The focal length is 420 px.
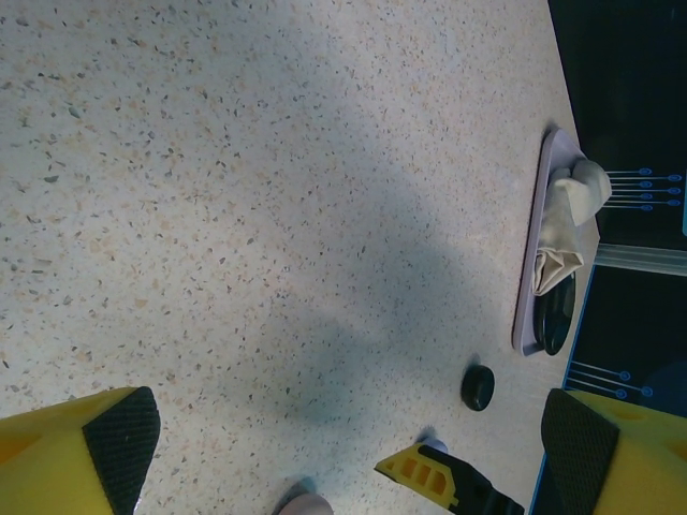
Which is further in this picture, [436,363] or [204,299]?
[436,363]

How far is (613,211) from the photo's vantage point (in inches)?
31.69

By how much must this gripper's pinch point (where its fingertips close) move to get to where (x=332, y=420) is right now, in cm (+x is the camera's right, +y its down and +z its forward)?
(-0.9, 7.9, 19.6)

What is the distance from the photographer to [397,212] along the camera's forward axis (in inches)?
12.42

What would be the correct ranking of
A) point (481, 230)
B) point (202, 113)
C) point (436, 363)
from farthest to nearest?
1. point (481, 230)
2. point (436, 363)
3. point (202, 113)

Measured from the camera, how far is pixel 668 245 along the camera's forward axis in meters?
0.827

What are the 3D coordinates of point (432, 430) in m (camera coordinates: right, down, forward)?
(0.087, 0.170, 0.407)

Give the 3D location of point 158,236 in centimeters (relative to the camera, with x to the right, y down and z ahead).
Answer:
(-8.1, -0.9, 18.3)

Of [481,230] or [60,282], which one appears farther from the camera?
[481,230]

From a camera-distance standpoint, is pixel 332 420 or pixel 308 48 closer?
pixel 308 48

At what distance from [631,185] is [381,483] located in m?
0.675

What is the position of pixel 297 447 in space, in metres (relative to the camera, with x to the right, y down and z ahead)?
(-0.029, 0.123, 0.267)

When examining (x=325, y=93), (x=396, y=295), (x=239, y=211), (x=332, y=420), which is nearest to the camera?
(x=239, y=211)

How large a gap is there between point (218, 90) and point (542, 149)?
47.3 centimetres

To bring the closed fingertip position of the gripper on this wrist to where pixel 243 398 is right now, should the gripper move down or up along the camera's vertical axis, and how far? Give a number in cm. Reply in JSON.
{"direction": "down", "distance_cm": 4.4}

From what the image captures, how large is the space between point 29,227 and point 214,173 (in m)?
0.078

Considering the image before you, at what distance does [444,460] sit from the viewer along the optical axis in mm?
233

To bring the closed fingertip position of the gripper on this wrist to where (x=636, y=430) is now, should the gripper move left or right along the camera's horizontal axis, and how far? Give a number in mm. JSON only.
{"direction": "right", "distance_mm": 50}

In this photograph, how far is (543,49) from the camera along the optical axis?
501 millimetres

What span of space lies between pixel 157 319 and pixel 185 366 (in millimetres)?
29

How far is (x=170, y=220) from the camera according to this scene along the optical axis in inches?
7.30

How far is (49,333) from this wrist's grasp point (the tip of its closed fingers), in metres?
0.129

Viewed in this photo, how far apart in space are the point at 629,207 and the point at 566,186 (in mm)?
335

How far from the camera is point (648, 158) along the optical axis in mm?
651

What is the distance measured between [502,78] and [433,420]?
35.0 cm

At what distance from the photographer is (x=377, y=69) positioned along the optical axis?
0.908 ft

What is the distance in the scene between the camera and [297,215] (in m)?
0.242
